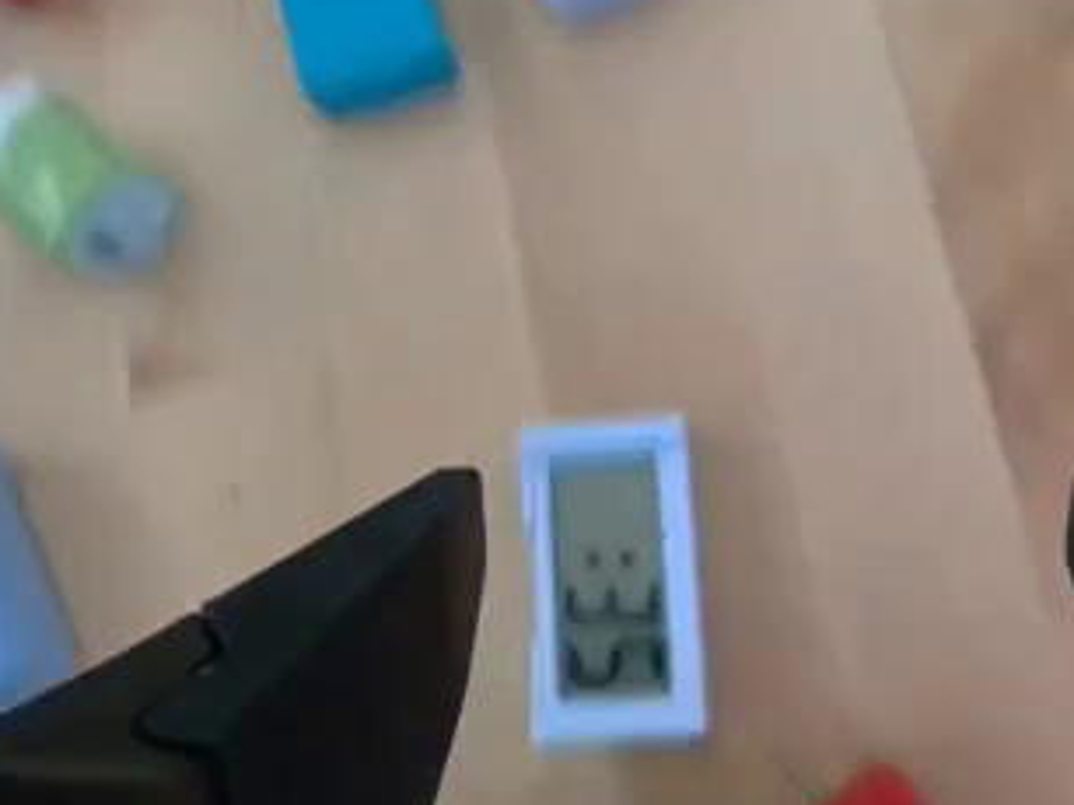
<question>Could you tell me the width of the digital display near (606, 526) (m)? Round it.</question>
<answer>It's about 0.02m across.</answer>
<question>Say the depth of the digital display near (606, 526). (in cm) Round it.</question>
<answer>It's about 23cm away.</answer>
